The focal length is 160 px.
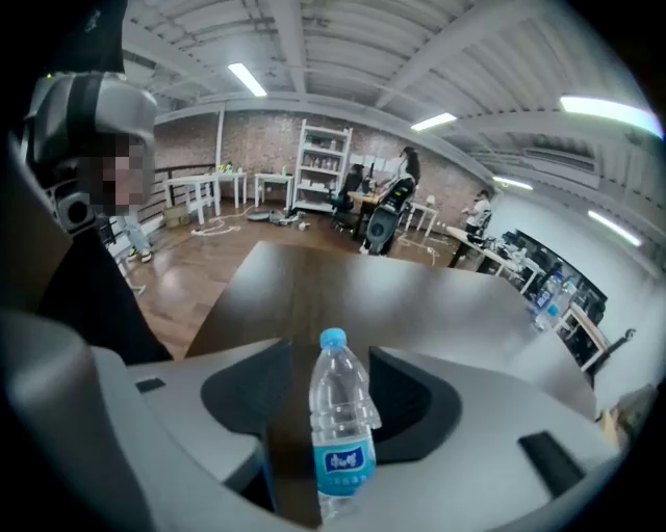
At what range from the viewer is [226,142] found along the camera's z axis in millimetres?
3081

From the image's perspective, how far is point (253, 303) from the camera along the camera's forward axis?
263mm

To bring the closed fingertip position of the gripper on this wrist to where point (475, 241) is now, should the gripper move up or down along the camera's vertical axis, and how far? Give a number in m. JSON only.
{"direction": "up", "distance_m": 0.290}

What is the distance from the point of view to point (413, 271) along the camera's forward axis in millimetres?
445

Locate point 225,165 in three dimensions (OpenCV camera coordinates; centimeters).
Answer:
(-296.2, -275.6, 336.9)

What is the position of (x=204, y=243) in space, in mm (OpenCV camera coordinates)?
(-1863, -324, 1887)

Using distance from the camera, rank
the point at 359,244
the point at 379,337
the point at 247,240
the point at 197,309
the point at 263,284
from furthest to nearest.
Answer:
the point at 359,244 → the point at 247,240 → the point at 197,309 → the point at 263,284 → the point at 379,337

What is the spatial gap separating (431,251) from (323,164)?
3.154 m

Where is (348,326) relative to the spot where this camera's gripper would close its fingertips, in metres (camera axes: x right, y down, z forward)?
(0.032, 0.053, 0.155)

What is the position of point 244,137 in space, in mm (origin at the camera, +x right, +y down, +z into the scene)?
(-2321, -3343, 3074)

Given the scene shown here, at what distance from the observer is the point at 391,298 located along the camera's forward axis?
33.6cm

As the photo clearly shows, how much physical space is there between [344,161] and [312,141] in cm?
85.9

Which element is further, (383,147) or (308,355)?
(383,147)

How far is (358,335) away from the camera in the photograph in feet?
0.821

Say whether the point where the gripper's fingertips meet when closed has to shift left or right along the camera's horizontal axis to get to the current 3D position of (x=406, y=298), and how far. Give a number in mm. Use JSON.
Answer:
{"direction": "right", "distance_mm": 177}

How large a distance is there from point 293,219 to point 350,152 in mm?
2372

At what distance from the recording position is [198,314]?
3.429ft

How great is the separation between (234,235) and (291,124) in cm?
315.0

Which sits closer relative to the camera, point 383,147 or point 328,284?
point 328,284

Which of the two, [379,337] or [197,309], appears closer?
[379,337]

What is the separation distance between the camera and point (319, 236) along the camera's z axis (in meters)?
2.678

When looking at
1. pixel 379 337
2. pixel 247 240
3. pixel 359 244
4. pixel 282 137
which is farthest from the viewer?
pixel 282 137

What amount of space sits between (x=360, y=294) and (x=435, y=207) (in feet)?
17.745

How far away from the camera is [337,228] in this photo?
311.6 cm

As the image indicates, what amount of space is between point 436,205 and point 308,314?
18.121ft

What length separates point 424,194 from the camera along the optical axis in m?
4.090

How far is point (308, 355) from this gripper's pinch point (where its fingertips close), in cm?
13.3
